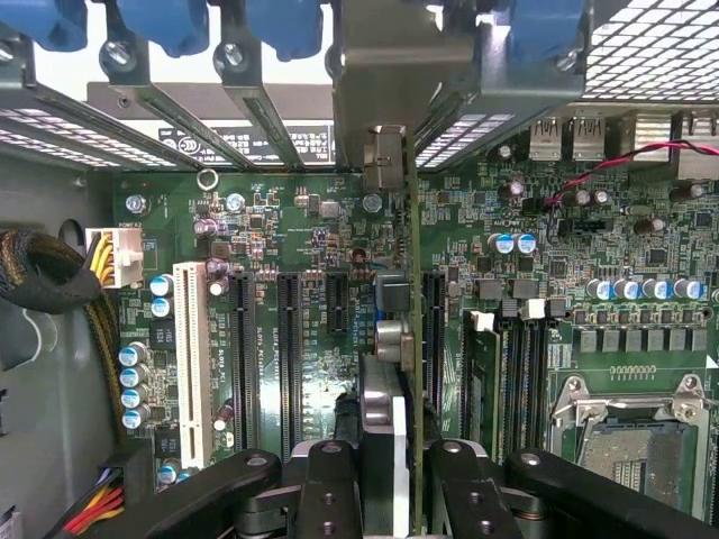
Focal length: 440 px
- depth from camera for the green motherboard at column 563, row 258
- 0.197 meters
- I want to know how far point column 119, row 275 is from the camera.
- 0.167 meters
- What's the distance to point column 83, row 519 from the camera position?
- 0.156 meters
